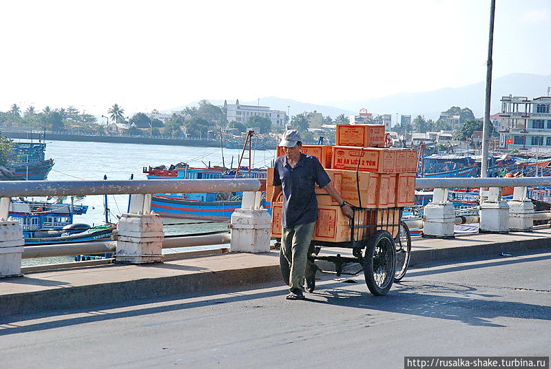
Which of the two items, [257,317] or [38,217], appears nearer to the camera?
[257,317]

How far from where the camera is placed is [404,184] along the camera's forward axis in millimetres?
9312

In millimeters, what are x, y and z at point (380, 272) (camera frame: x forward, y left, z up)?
(9094, -1235, -1032)

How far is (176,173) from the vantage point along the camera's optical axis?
68312 mm

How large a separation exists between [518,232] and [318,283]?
6549 mm

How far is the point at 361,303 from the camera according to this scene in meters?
8.45

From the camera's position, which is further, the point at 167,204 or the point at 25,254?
the point at 167,204

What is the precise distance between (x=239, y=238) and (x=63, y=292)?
343cm

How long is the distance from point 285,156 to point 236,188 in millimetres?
1670

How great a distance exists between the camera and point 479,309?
8242 mm

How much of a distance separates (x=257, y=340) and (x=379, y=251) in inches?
118

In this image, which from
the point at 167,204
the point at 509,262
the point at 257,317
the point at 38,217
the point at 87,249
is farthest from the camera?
the point at 167,204

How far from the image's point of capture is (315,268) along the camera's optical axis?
887cm

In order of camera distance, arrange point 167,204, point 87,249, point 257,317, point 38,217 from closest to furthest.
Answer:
point 257,317, point 87,249, point 38,217, point 167,204

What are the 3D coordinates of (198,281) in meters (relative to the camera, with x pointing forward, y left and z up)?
(8.82, 0.88, -1.10)

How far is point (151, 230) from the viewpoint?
9164mm

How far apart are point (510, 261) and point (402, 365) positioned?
7.03m

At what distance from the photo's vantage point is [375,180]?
882 cm

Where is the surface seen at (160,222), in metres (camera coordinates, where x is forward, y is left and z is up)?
(9.27, 1.37, -0.45)

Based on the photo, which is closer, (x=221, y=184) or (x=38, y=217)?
(x=221, y=184)

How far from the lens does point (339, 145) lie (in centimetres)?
928

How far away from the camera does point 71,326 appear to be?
6906 mm

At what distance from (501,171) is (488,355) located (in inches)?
2838
